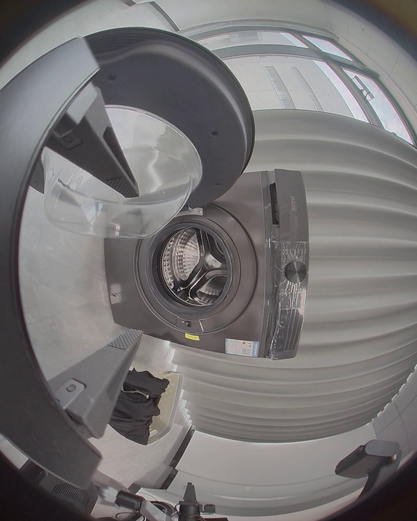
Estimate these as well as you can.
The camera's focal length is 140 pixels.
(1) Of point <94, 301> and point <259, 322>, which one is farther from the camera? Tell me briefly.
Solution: point <94, 301>
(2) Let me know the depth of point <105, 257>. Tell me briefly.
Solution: 590 mm, roughly.
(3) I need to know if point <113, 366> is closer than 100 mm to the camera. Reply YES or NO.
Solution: YES
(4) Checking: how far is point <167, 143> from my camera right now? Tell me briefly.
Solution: Point <167, 143> sits about 155 mm away.
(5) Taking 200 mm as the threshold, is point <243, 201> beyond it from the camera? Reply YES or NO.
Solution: YES
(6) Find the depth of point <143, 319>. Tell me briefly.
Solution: 535 mm from the camera.
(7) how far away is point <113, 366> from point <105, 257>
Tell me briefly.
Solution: Close to 704 mm.
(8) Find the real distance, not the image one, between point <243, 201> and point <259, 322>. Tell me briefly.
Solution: That's roughly 360 mm.
